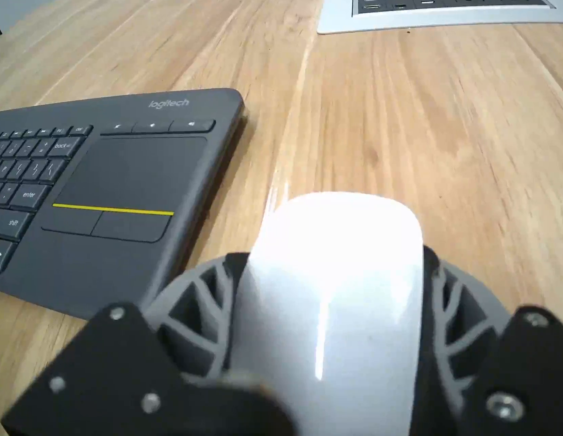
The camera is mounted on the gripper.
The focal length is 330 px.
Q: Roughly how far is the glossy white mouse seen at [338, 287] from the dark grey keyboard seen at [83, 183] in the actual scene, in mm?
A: 147mm.
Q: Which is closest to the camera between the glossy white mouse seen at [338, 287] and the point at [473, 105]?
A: The glossy white mouse seen at [338, 287].
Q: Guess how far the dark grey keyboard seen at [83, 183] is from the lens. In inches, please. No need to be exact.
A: 7in.
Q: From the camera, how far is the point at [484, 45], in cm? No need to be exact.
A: 20cm.
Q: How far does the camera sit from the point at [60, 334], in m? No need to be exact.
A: 0.14m.
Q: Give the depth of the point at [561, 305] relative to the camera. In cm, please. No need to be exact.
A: 10cm.
